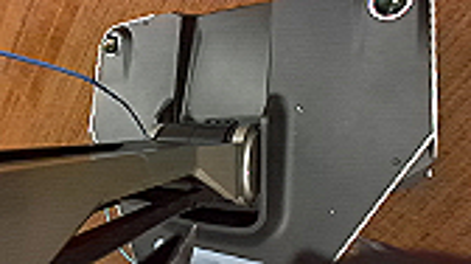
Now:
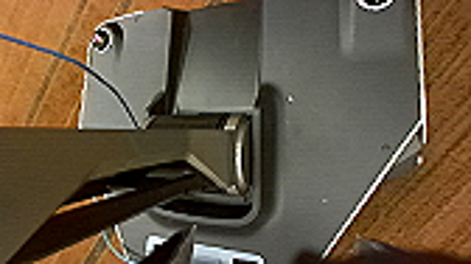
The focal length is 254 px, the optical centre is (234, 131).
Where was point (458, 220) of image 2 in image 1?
[468, 230]
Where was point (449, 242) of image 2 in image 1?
[458, 252]
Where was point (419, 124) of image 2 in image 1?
[430, 138]
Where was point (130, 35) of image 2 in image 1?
[139, 40]
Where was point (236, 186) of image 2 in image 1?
[243, 197]
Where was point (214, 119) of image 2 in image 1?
[222, 128]
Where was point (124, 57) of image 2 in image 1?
[133, 62]
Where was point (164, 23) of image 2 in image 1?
[173, 29]
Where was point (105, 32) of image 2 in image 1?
[116, 37]
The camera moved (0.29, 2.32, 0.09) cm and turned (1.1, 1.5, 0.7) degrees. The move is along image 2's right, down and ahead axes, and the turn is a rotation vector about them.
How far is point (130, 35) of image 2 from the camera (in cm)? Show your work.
Match in image 1: (139, 40)
Lens distortion: small
Corrected for the turn = (139, 40) rotated by (-1.1, -1.5, -0.7) degrees = (131, 46)
Shift in y = 46 - 35 = 11 px
Pixels from centre = 46 - 131 = -85 px
Depth = (focal length * move down - pixels from centre * move ahead) / shift = (254 * 2.32 - (-85) * 0.09) / 11 = (589.28 - (-7.65)) / 11 = 596.93 / 11 = 54.3 cm
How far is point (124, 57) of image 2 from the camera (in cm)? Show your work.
Match in image 1: (133, 62)
Lens distortion: small
Corrected for the turn = (133, 62) rotated by (-1.1, -1.5, -0.7) degrees = (125, 68)
Shift in y = 68 - 57 = 11 px
Pixels from centre = 68 - 131 = -63 px
Depth = (focal length * move down - pixels from centre * move ahead) / shift = (254 * 2.32 - (-63) * 0.09) / 11 = (589.28 - (-5.67)) / 11 = 594.95 / 11 = 54.1 cm
